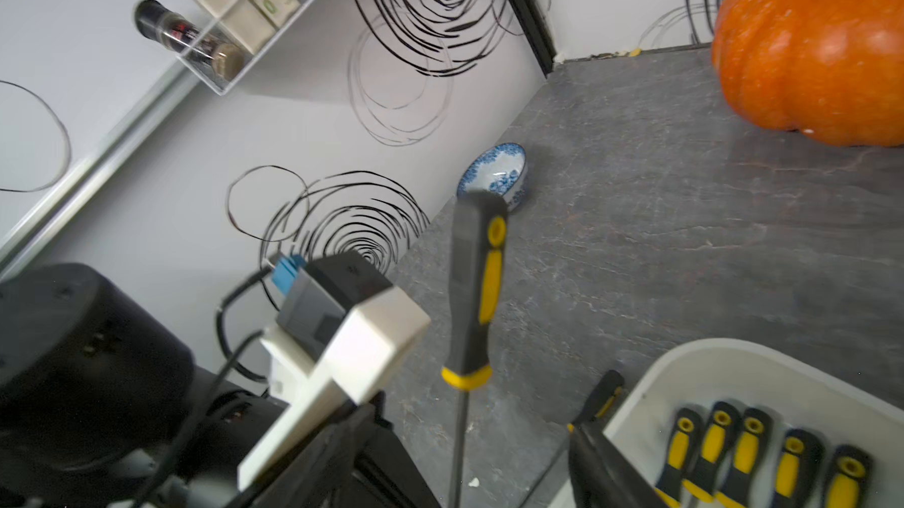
Please say distance from gripper finger tip until the pumpkin @ column 834, row 42. Give it in centimetres.
Answer: approx. 33.6 cm
